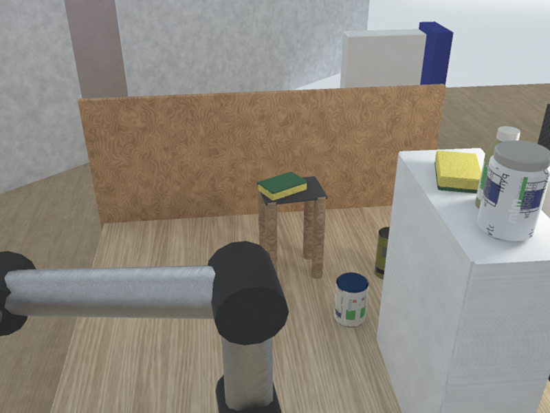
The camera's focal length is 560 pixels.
Can you see whether the can located at (350, 299) or the sponge located at (457, 171) is farther from the camera? the can
What's the camera depth reading for the jar located at (514, 191) (cm)? 73.0 centimeters
Does the gap between the lens and point (326, 92) exceed 300 centimeters? Return a boolean. false
How much distance separates the camera from point (99, 380) (cm)? 115.8 centimeters
Of point (67, 374) and point (431, 332), which is a longer way from the camera? point (67, 374)
Identify the one closer to the camera: point (388, 382) or point (424, 411). point (424, 411)
